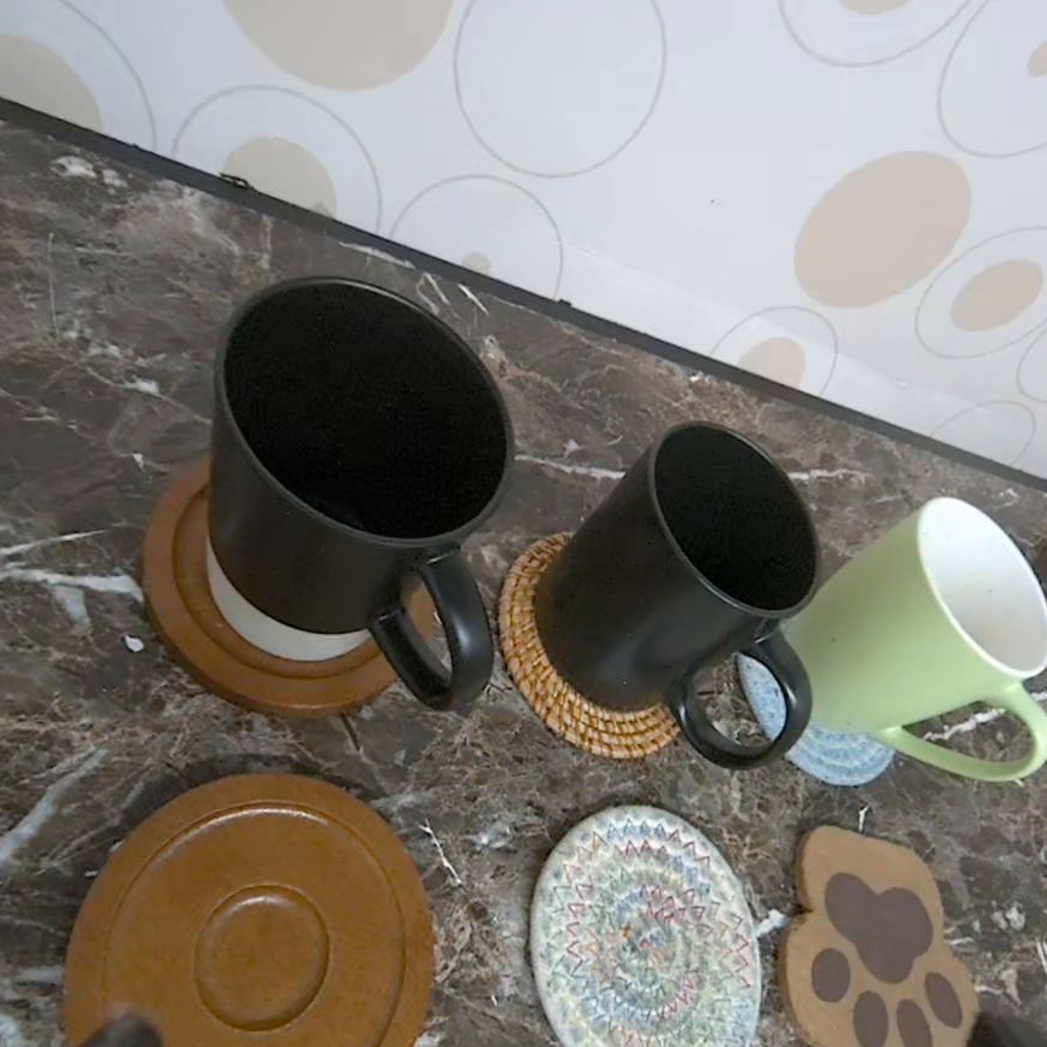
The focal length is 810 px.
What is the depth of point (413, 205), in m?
0.448
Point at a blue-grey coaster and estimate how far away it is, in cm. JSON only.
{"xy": [847, 758], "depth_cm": 42.0}
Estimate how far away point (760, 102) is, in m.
0.424
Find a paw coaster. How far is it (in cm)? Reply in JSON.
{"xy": [871, 975], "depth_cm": 36.8}
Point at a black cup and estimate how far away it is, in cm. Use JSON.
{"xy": [686, 566], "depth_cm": 28.2}
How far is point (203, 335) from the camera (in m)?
0.350
